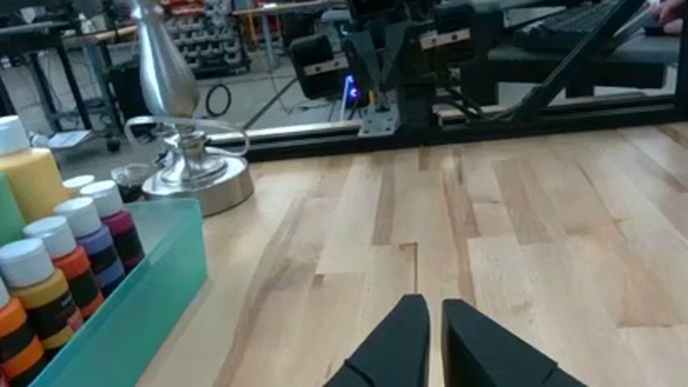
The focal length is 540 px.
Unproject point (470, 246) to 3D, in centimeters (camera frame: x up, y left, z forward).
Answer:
(-3.6, -8.7, 36.5)

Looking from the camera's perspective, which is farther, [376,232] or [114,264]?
[376,232]

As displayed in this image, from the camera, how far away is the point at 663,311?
10.77 inches

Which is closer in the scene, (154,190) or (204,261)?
(204,261)

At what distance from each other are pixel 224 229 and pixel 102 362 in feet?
0.557

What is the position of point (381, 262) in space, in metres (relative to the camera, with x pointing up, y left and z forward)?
(-0.048, -0.026, 0.370)

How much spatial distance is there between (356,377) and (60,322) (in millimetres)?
298

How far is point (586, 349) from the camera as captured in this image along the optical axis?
10.39 inches

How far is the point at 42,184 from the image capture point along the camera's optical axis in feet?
1.149

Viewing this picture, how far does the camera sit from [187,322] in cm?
35.9

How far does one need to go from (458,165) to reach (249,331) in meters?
0.238

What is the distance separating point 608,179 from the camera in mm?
401

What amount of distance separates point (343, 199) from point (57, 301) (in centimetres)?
22.9

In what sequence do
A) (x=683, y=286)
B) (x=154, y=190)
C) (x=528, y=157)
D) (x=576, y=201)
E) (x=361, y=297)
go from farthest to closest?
1. (x=154, y=190)
2. (x=528, y=157)
3. (x=576, y=201)
4. (x=361, y=297)
5. (x=683, y=286)

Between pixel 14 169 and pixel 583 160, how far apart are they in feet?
1.335

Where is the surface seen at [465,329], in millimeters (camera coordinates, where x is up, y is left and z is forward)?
(-22, -20, 87)

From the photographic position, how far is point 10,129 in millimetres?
358

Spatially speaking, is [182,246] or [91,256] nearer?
[91,256]

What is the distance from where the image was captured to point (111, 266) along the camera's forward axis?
359 mm

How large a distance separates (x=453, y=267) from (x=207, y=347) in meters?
0.162

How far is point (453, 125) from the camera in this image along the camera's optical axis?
23.06 inches

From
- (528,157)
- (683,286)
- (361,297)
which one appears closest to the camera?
(683,286)

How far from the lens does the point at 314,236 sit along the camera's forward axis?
0.421 metres
